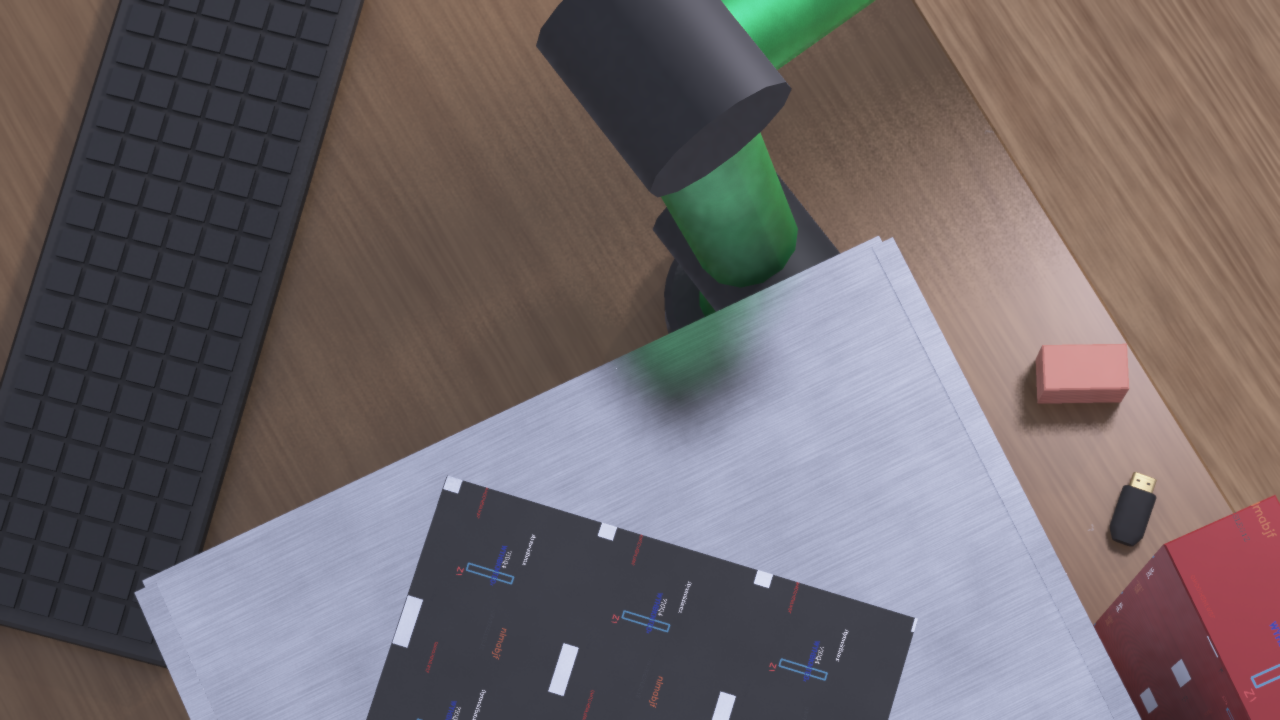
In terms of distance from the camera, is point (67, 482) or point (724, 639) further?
point (67, 482)

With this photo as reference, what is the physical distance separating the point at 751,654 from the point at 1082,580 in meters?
0.34

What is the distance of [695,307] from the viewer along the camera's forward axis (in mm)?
1644

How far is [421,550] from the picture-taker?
4.533 feet

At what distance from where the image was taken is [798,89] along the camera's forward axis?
170.7 centimetres

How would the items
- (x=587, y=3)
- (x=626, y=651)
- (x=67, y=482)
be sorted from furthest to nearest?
1. (x=67, y=482)
2. (x=626, y=651)
3. (x=587, y=3)

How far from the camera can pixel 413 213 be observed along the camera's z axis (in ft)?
5.56

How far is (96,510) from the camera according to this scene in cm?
164.4

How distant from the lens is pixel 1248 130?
8.081 feet

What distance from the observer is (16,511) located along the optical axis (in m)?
1.64

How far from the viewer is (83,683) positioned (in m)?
1.64

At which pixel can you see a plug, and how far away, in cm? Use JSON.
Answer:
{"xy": [1133, 510], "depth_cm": 163.8}

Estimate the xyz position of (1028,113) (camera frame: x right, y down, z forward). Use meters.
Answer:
(0.311, -0.197, 2.470)

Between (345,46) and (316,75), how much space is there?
0.079ft

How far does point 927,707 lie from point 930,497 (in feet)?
0.31

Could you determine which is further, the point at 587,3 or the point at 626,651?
the point at 626,651

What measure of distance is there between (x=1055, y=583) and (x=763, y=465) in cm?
14.0

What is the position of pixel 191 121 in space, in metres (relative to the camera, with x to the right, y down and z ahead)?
(-0.246, -0.131, 1.692)
